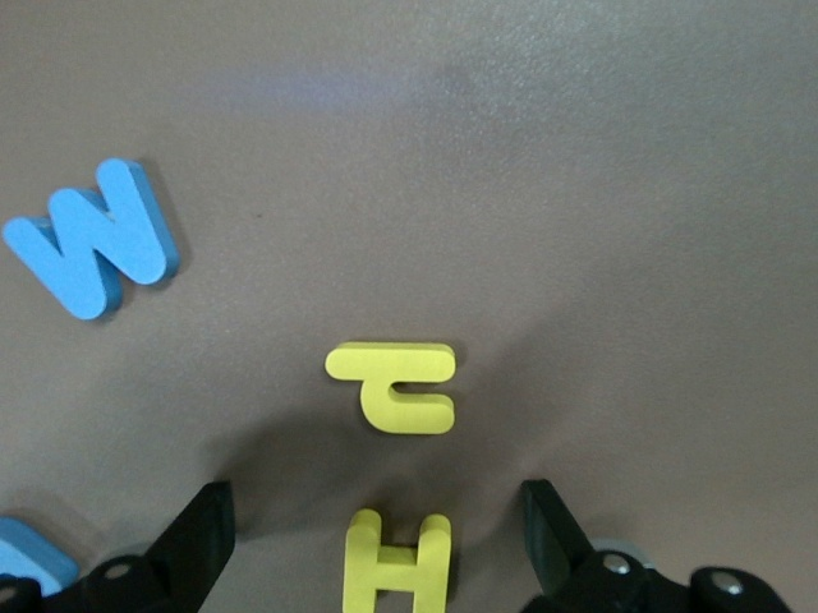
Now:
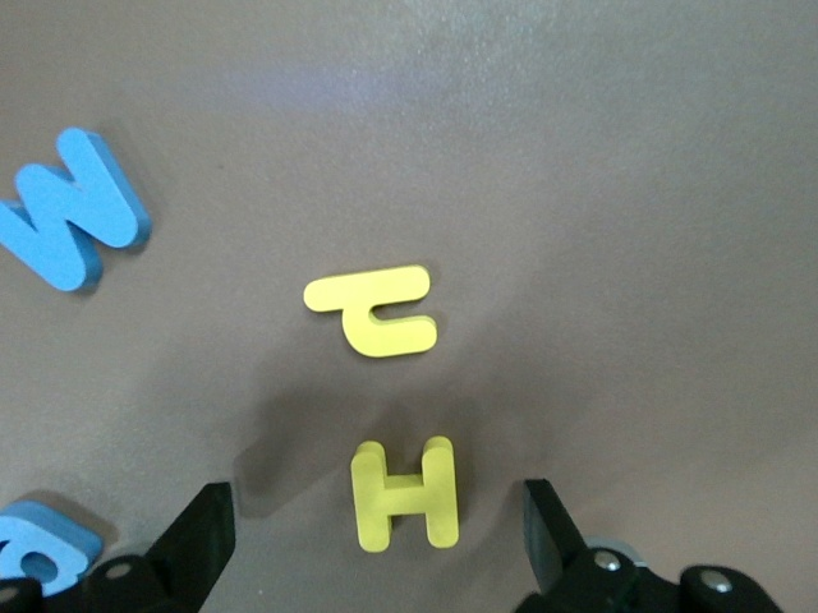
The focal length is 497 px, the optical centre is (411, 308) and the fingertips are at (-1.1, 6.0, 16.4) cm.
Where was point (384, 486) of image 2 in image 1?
[377, 561]
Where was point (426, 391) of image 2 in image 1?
[433, 467]
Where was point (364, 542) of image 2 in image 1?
[348, 610]
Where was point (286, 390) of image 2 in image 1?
[292, 447]
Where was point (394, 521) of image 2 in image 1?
[381, 596]
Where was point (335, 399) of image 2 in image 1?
[339, 462]
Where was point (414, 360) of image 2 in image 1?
[427, 438]
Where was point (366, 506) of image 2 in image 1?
[355, 578]
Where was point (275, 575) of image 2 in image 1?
out of view
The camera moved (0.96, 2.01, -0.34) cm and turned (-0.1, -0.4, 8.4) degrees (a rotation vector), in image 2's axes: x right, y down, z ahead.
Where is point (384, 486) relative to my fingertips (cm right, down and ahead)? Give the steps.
Same point in image 1: (377, 561)
Lens distortion: small
Corrected for the turn = (377, 561) rotated by (0.1, 0.4, -8.4) degrees = (418, 562)
Disparity in y = 562 - 486 = 76 px
Pixels from centre = 562 - 308 = 254 px
Depth = (focal length * move down - pixels from centre * move ahead) / disparity = (497 * 2.01 - 254 * (-0.34)) / 76 = (998.97 - (-86.36)) / 76 = 1085.33 / 76 = 14.3 cm
Right of the camera = (x - centre x) * depth / focal length = (384 - 411) * 14.3 / 497 = -0.8 cm
Down from the camera = (y - centre y) * depth / focal length = (486 - 308) * 14.3 / 497 = 5.1 cm
Offset = (right, down, depth) - fingertips = (-0.8, 5.1, 14.3) - (-1.1, 6.0, 16.4) = (0.3, -0.9, -2.1) cm
Between the fingers? maybe
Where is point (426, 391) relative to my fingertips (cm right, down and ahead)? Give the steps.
Same point in image 1: (433, 467)
Lens distortion: small
Corrected for the turn = (433, 467) rotated by (0.1, 0.4, -8.4) degrees = (459, 461)
Disparity in y = 461 - 391 = 70 px
Pixels from centre = 461 - 308 = 153 px
Depth = (focal length * move down - pixels from centre * move ahead) / disparity = (497 * 2.01 - 153 * (-0.34)) / 70 = (998.97 - (-52.02)) / 70 = 1050.99 / 70 = 15.0 cm
Right of the camera = (x - centre x) * depth / focal length = (426 - 411) * 15.0 / 497 = 0.5 cm
Down from the camera = (y - centre y) * depth / focal length = (391 - 308) * 15.0 / 497 = 2.5 cm
Offset = (right, down, depth) - fingertips = (0.5, 2.5, 15.0) - (-1.1, 6.0, 16.4) = (1.6, -3.5, -1.4) cm
Between the fingers? no
